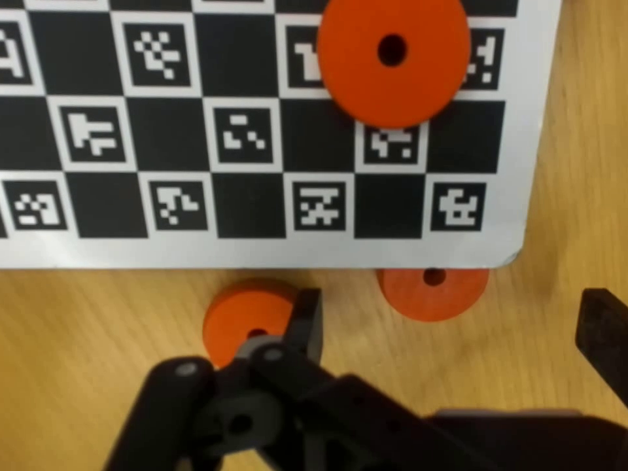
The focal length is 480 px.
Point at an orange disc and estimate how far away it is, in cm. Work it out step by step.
Location: (393, 48)
Edge pixels: (319, 64), (468, 64)
Span in the image = 468 − 319 = 149 px
Real span ≈ 3.6 cm
Depth = focal length × real span ÷ span in the image = 480 × 3.6 ÷ 149 = 11.6 cm
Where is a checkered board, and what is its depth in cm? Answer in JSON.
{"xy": [154, 146], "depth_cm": 13.1}
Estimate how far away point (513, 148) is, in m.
0.13
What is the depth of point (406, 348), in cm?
18.0
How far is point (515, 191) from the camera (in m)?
0.14
